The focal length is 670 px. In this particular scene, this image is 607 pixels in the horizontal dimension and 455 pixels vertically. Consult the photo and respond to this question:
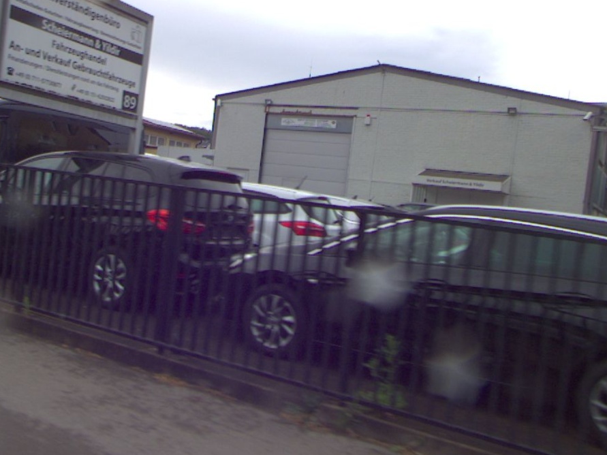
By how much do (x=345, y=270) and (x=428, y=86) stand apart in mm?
22072

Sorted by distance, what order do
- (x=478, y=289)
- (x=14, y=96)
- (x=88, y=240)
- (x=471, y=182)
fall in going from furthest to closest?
1. (x=471, y=182)
2. (x=14, y=96)
3. (x=88, y=240)
4. (x=478, y=289)

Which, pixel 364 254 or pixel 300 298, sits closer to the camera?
pixel 364 254

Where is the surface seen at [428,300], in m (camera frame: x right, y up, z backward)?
(0.77, -0.43, -4.32)

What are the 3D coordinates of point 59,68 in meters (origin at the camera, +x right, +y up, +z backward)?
(-2.98, 1.87, -7.88)

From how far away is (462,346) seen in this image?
493 centimetres

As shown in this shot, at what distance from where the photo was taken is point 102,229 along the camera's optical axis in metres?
5.54

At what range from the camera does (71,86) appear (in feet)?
26.5

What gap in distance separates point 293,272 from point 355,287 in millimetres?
494

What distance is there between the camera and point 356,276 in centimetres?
455

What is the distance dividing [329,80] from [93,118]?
771 inches

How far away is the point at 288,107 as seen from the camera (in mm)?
28047

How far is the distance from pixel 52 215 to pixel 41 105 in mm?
2590

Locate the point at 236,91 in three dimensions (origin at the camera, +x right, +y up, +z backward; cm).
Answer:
(-299, 576, -2932)

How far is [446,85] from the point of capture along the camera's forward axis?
25307mm

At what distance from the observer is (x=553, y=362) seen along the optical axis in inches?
162

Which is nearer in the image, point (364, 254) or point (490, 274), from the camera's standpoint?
point (364, 254)

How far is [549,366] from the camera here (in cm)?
471

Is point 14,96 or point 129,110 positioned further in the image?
point 129,110

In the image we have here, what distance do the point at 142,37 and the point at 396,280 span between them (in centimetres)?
598

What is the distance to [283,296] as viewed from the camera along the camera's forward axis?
5731 millimetres

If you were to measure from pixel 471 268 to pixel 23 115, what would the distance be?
8.13 meters

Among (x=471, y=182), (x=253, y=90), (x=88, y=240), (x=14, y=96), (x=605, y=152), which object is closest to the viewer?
(x=88, y=240)
